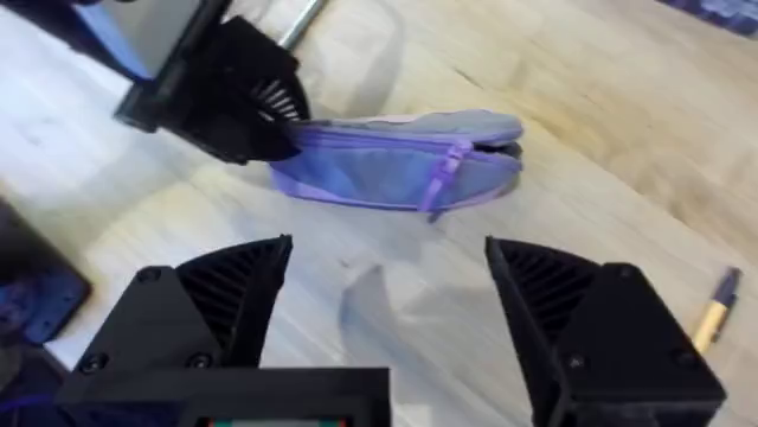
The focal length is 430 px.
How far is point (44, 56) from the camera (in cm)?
46.7
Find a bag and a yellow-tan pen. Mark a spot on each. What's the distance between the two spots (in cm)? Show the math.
Bag: at (379, 166), depth: about 32.8 cm
Yellow-tan pen: at (714, 311), depth: about 35.6 cm
Gap across the image: about 30.0 cm
Depth gap = 35.6 - 32.8 = 2.8 cm
Distance = sqrt(gap across the image^2 + depth gap^2) = sqrt(30.0^2 + 2.8^2) = 30.1 cm
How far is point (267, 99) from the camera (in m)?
0.315
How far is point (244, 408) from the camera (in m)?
0.094
